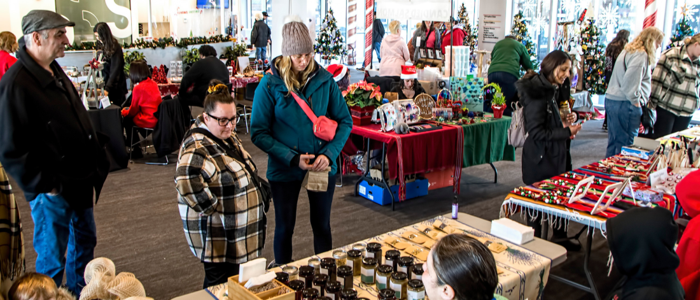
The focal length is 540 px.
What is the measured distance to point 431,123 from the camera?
4789mm

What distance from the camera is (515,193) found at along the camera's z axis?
298 cm

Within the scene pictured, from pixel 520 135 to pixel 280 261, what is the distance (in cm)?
179

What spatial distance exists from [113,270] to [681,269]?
2198 millimetres

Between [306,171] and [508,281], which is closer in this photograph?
[508,281]

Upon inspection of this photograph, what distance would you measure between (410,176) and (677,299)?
2998 millimetres

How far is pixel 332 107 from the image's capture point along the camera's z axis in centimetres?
285

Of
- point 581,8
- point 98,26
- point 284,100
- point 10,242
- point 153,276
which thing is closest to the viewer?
point 10,242

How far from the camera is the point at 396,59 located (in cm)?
750

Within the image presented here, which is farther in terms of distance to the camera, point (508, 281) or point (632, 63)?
point (632, 63)

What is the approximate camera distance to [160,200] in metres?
4.68

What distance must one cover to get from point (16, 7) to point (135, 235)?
7.41 meters

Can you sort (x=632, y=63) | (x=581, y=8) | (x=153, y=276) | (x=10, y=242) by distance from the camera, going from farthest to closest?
(x=581, y=8), (x=632, y=63), (x=153, y=276), (x=10, y=242)

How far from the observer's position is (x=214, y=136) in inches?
90.9

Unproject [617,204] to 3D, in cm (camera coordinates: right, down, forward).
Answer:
(139, 28, 278)

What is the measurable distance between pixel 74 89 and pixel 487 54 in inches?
255

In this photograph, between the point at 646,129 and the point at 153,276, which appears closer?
the point at 153,276

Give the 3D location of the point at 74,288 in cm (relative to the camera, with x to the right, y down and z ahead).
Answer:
(-139, 70, 271)

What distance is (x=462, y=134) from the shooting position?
15.3 ft

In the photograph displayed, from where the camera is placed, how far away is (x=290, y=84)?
2.66 meters

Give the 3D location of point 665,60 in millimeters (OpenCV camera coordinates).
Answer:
(3082, -877, 5254)

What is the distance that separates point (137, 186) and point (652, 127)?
5247 mm

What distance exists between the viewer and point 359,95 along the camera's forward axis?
4.73 m
